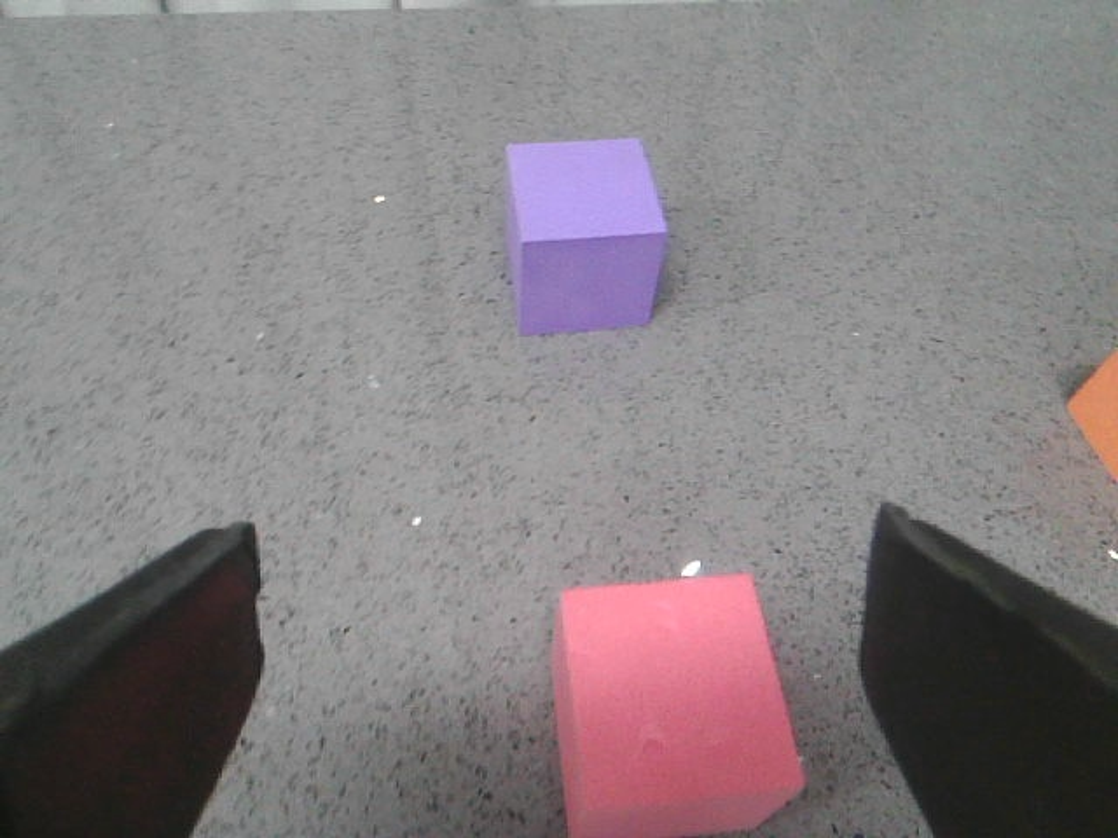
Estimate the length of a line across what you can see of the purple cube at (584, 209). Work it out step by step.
Actual size: about 8.1 cm
Endpoints: (581, 143), (591, 329)
Size in the image = sqrt((591 - 581)^2 + (329 - 143)^2) = 186 px
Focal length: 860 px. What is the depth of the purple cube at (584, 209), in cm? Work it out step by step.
Distance = focal length * actual size / size in the image = 860 * 8.1 / 186 = 37.5 cm
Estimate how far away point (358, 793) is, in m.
0.276
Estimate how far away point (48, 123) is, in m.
0.457
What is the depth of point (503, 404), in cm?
36.6
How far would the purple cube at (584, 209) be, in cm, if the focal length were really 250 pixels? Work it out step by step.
Distance = focal length * actual size / size in the image = 250 * 8.1 / 186 = 10.9 cm
